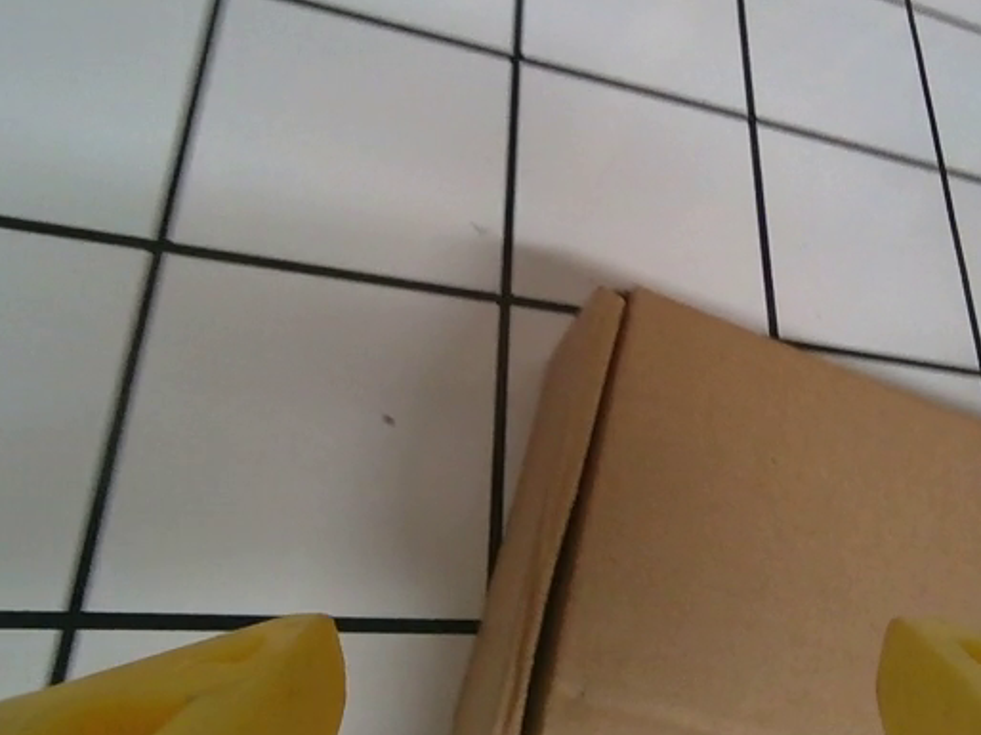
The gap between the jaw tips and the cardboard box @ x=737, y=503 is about 10.2 cm.
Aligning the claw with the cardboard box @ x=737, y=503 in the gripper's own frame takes 3.3 cm right and 4.0 cm down.
